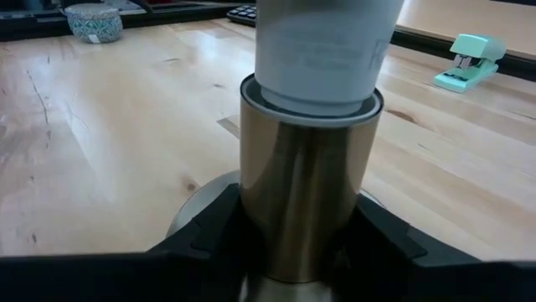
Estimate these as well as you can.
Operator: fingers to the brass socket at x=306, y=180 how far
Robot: 43mm
